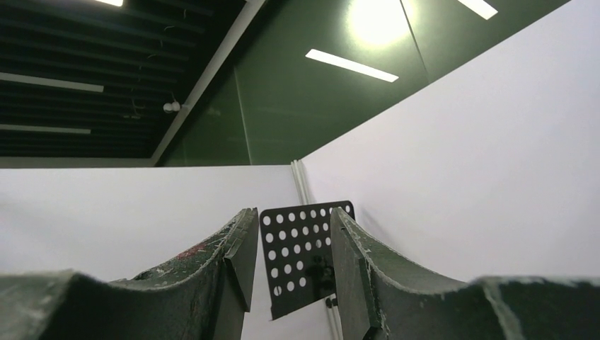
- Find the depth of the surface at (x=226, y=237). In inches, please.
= 4.0
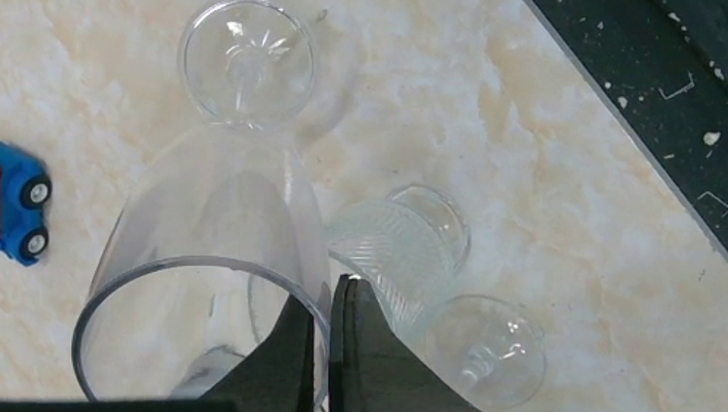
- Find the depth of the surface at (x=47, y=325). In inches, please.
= 21.7
